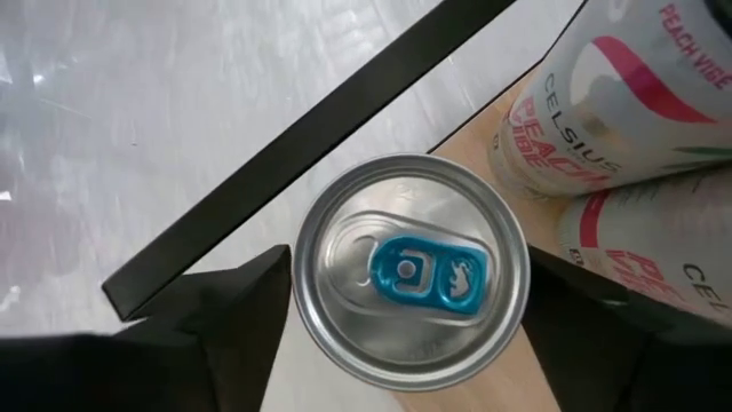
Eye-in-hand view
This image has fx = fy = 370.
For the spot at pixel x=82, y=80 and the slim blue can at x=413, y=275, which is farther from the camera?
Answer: the spot at pixel x=82, y=80
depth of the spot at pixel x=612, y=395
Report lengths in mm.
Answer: 68 millimeters
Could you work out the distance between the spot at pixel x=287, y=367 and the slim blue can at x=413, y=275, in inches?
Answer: 8.3 inches
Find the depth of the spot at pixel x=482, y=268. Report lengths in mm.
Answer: 86 millimeters
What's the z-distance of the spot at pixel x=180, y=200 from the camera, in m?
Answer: 0.286 meters
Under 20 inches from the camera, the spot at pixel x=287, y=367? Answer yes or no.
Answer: yes
